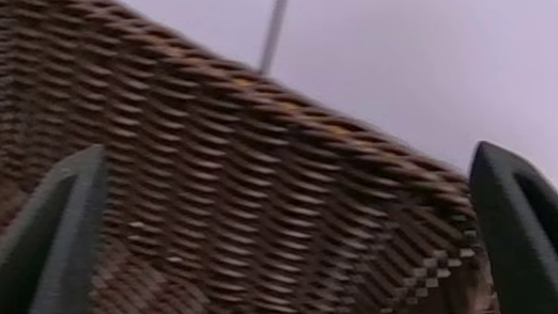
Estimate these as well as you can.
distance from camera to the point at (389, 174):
9.8in
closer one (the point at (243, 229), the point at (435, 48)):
the point at (435, 48)
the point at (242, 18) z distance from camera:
10.8in
